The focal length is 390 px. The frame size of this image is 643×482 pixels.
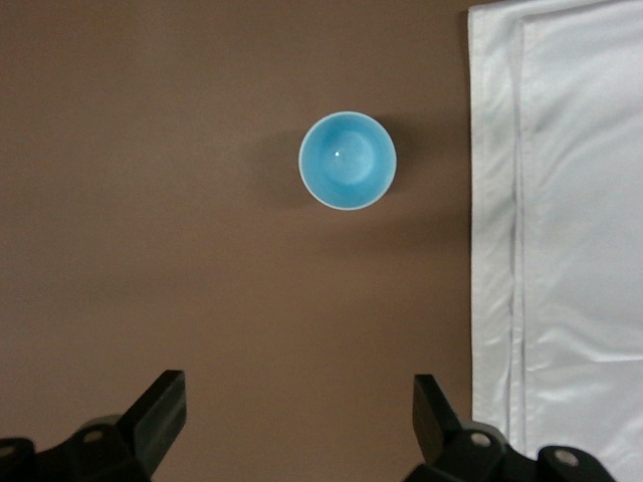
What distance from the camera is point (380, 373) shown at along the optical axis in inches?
17.33

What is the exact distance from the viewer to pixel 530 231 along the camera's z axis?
38.8 centimetres

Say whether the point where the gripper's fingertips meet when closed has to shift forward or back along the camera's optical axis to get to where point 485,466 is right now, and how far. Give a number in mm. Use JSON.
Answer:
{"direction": "back", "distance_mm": 69}

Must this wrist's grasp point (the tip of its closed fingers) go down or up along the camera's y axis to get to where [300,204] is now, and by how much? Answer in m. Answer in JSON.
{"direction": "up", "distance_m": 0.104}

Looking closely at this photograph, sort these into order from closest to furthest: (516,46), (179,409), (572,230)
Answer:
(179,409) → (516,46) → (572,230)

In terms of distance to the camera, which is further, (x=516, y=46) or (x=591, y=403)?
(x=591, y=403)

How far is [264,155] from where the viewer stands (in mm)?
389

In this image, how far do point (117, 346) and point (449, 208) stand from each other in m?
0.406

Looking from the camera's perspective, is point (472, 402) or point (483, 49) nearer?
point (483, 49)

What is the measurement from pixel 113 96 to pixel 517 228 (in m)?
0.424

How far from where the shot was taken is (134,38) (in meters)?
0.369

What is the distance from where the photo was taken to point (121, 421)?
0.116m

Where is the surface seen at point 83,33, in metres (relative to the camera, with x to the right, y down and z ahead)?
(-0.231, -0.203, 0.370)

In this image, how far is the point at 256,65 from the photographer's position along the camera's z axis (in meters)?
0.368

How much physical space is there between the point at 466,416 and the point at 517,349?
0.325ft

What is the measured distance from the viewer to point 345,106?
37.3 cm

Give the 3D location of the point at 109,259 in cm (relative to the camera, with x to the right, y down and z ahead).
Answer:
(-23.8, 1.6, 42.7)

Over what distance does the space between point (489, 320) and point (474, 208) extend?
124mm

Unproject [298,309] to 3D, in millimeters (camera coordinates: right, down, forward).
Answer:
(-28, 71, 427)

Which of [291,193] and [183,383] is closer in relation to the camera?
[183,383]

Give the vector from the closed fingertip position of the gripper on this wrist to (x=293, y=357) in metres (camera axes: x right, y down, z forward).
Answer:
(-0.025, 0.066, 0.278)

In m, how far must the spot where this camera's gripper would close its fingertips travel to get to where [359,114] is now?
0.211

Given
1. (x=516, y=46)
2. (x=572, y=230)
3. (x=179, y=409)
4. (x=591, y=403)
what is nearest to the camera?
(x=179, y=409)

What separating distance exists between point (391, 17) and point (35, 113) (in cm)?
36.4

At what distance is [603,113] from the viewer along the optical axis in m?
0.356

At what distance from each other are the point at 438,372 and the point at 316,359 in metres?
0.137

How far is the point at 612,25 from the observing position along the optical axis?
13.29 inches
